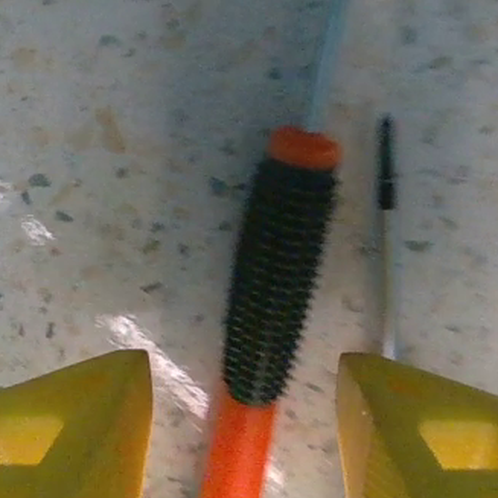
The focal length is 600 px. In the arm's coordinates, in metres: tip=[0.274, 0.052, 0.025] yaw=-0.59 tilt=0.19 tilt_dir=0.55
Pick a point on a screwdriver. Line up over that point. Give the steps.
Screwdriver: pixel (293, 186)
Where the gripper would land: (241, 371)
Offset right in the picture ≈ 0.008 m
Offset up in the picture ≈ 0.032 m
Picture right, in the arm's axes = (cos(yaw), sin(yaw)) = (cos(-0.59), sin(-0.59)) = (0.831, -0.556)
Picture up, in the arm's axes = (-sin(yaw), cos(yaw)) = (0.556, 0.831)
Move = offset right · picture right + offset up · picture up = 0.008 · (0.831, -0.556) + 0.032 · (0.556, 0.831) = (0.024, 0.022) m
Goal = tip + move = (0.274, 0.052) + (0.024, 0.022) = (0.298, 0.074) m
Length of the move = √(0.024² + 0.022²) = 0.033 m
Lined up before the move (within 0.02 m)? 0.033 ≥ 0.02, so no
